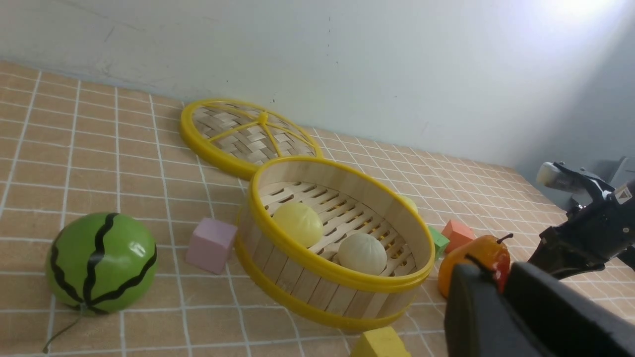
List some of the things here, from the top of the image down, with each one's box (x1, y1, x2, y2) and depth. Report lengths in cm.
woven bamboo steamer lid: [181, 99, 322, 180], 63.3 cm
bamboo steamer basket: [235, 157, 435, 331], 41.4 cm
green striped watermelon toy: [46, 213, 157, 314], 30.9 cm
purple block: [186, 218, 237, 274], 41.6 cm
red block: [442, 220, 476, 253], 62.8 cm
green block: [428, 226, 450, 261], 59.2 cm
orange pumpkin toy: [438, 234, 513, 298], 50.8 cm

